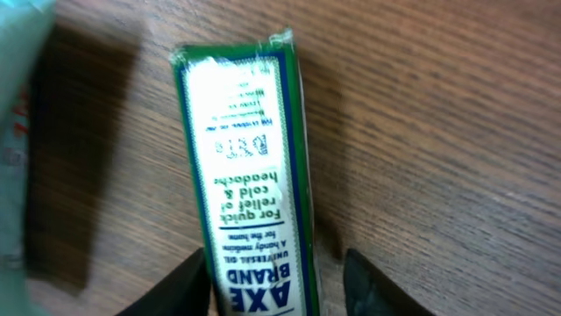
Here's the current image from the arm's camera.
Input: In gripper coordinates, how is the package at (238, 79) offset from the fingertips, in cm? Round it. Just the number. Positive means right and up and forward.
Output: [-1, 6, 0]
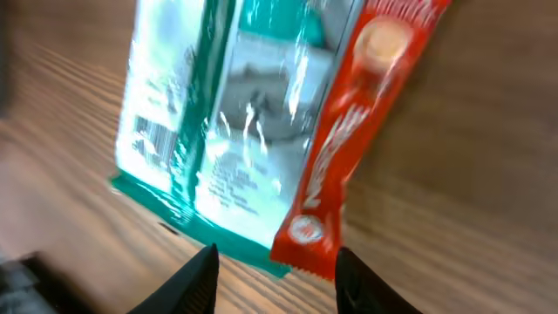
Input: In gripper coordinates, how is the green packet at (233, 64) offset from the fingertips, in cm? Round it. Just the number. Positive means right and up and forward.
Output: [-2, 5, 7]
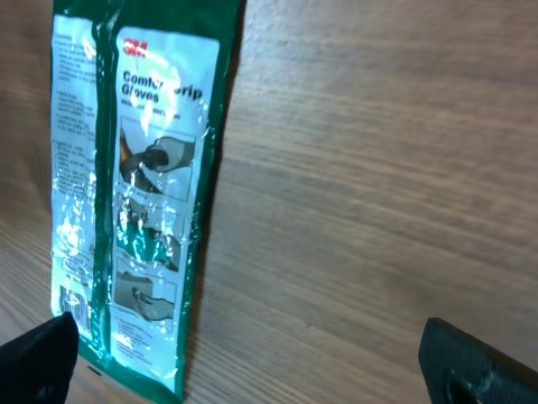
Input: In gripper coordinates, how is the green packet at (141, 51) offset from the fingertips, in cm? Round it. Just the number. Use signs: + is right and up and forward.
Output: [-6, 6, 13]
